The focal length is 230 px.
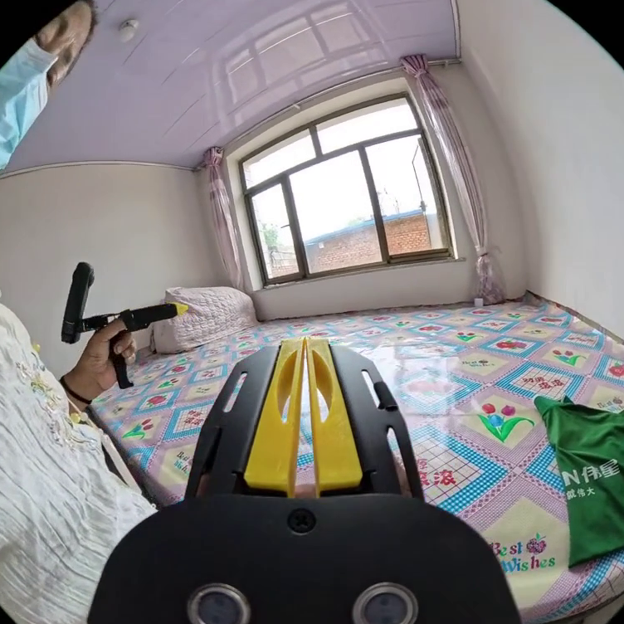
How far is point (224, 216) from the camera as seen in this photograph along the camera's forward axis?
7.873 feet

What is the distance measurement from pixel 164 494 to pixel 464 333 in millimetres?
1338

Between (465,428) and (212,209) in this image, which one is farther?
(212,209)

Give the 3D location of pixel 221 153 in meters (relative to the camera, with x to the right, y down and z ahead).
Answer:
(-1.048, -1.909, 2.352)

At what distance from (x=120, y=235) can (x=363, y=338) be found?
93.88 inches

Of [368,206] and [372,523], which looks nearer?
[372,523]

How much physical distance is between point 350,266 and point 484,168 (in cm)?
147.6

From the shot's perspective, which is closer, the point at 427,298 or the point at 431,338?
the point at 431,338

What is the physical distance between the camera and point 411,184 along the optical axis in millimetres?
1881

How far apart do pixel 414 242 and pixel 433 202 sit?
0.414 m

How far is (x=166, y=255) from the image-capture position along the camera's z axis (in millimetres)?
2169

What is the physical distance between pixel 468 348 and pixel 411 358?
0.886 feet

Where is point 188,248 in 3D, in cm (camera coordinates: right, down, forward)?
(-137.4, -74.3, 239.4)

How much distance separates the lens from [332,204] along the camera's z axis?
2.232m

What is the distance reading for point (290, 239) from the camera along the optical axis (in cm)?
249.7

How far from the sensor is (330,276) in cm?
213.9

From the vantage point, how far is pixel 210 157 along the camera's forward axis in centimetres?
228.3

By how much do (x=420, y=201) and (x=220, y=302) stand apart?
6.859ft

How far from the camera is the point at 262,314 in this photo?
8.354ft

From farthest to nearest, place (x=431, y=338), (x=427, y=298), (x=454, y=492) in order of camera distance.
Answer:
(x=427, y=298), (x=431, y=338), (x=454, y=492)

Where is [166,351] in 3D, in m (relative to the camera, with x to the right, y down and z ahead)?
(-1.291, 0.314, 1.812)

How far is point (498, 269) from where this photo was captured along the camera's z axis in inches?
56.47

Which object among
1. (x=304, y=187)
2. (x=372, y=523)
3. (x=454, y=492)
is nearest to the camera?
(x=372, y=523)
